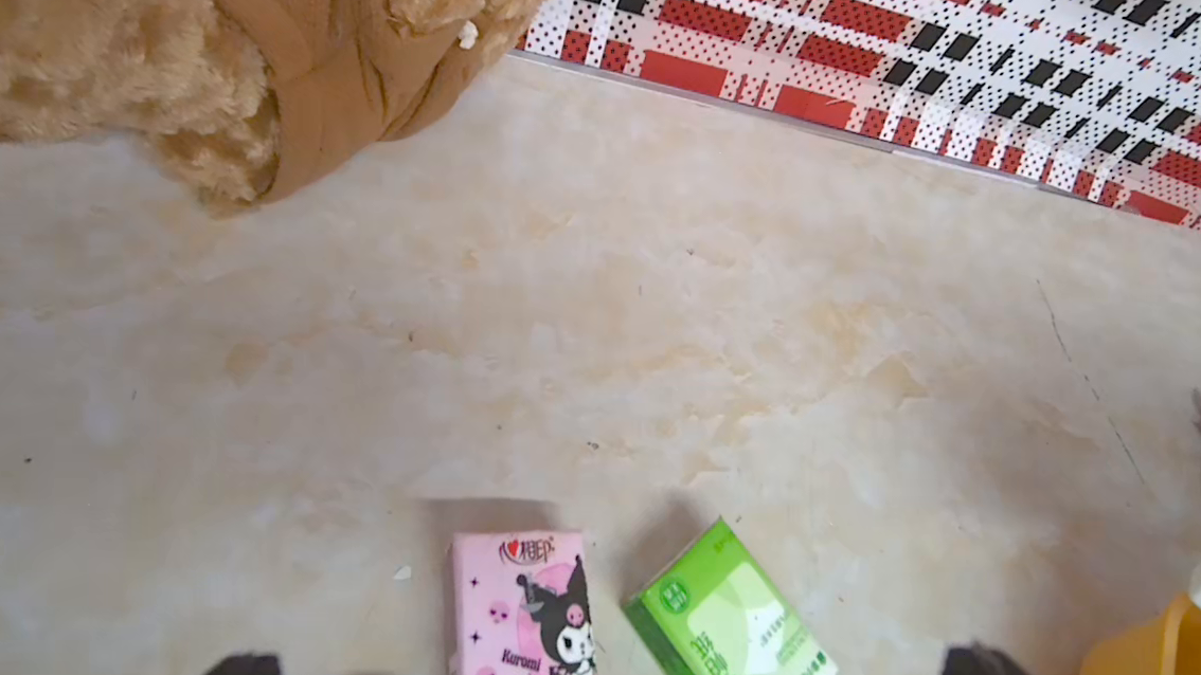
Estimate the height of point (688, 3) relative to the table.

0.040 m.

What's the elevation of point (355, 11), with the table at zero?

0.103 m.

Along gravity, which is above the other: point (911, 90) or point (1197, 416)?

Point (911, 90).

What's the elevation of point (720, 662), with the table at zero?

0.028 m.

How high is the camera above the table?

0.301 m.

